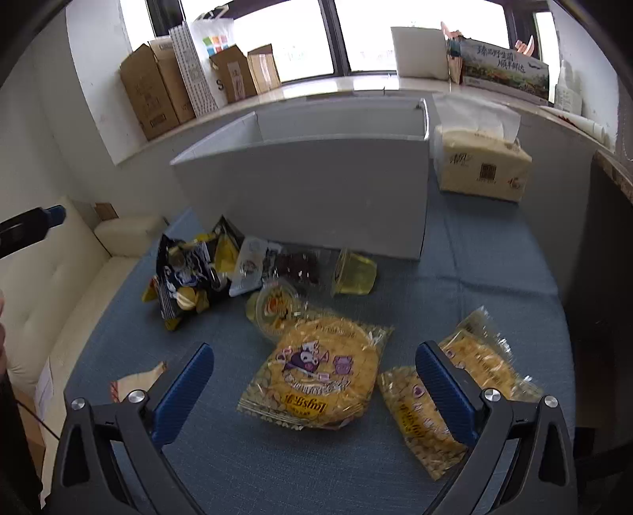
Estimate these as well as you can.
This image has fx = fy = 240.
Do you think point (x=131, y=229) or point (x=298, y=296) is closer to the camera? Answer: Going with point (x=298, y=296).
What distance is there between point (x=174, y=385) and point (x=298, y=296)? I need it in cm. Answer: Straight line: 14.0 centimeters.
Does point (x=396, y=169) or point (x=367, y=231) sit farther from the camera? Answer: point (x=367, y=231)
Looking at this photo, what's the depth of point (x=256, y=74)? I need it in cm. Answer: Point (x=256, y=74) sits about 59.6 centimeters away.
